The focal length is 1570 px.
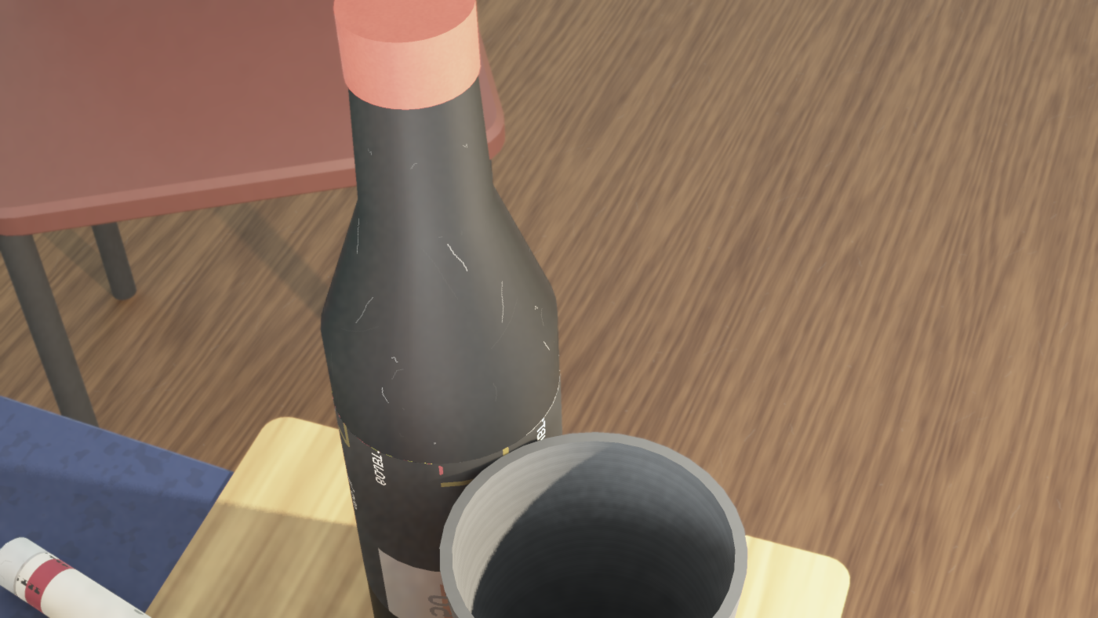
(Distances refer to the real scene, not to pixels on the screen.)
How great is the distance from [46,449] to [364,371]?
22.2 cm

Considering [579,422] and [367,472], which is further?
[579,422]

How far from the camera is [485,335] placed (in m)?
0.373

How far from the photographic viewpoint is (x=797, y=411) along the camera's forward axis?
167.6cm

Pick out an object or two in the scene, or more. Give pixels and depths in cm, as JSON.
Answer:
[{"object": "bottle", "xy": [428, 297], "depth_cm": 36.5}]

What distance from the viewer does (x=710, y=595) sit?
1.314 feet

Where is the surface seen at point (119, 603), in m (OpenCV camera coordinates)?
(-0.133, 0.091, 0.486)

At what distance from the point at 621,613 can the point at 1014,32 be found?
1.883 metres

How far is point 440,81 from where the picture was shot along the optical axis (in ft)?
1.087

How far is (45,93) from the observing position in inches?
53.02

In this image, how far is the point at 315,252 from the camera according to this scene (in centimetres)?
187.8

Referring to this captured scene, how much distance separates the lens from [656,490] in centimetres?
40.3

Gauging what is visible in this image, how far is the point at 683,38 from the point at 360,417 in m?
1.836

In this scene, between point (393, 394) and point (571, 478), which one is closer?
point (393, 394)

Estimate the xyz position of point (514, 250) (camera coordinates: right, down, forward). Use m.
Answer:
(-0.008, -0.014, 0.376)

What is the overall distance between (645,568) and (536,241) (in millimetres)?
1466

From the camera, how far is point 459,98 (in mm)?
339
